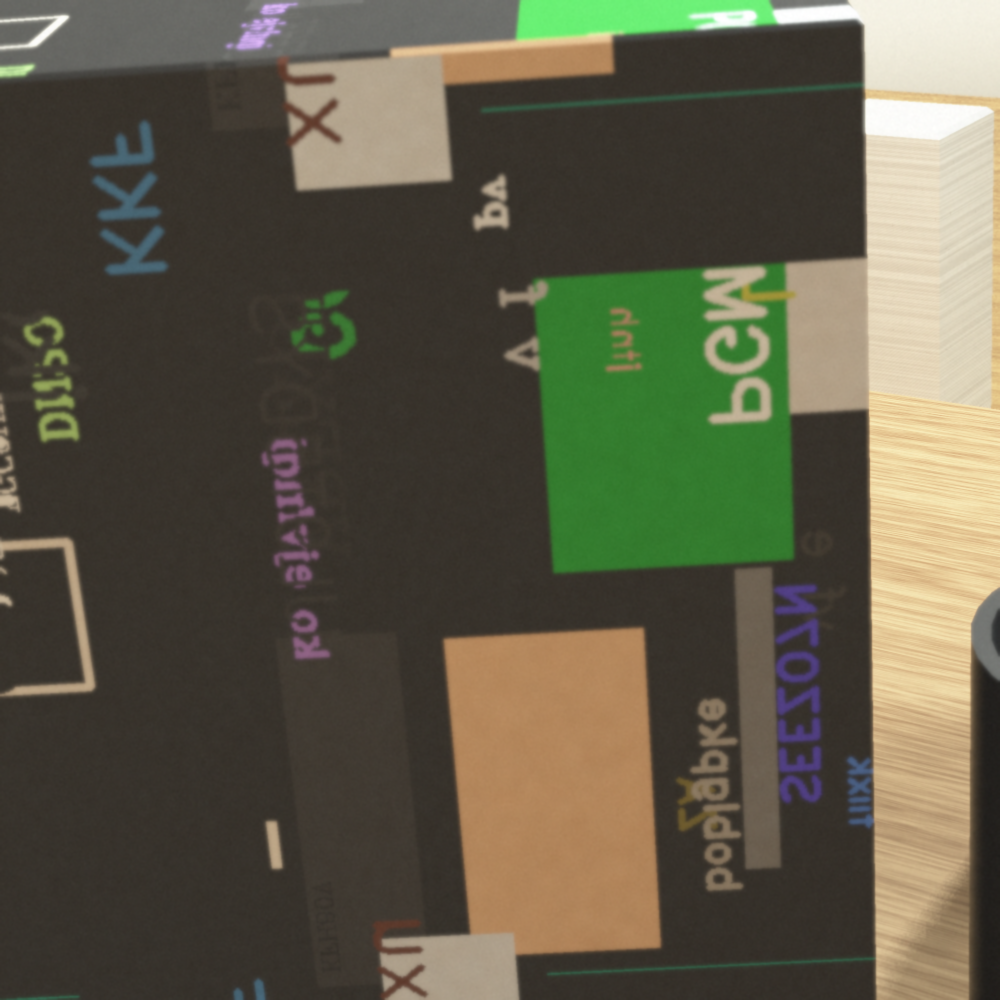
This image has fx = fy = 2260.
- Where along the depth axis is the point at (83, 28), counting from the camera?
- 317 mm.
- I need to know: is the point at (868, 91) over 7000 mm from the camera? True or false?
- False.
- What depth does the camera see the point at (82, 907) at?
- 334 mm.
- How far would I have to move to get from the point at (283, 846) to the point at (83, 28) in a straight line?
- 121 mm.
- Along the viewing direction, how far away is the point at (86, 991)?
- 339 mm.
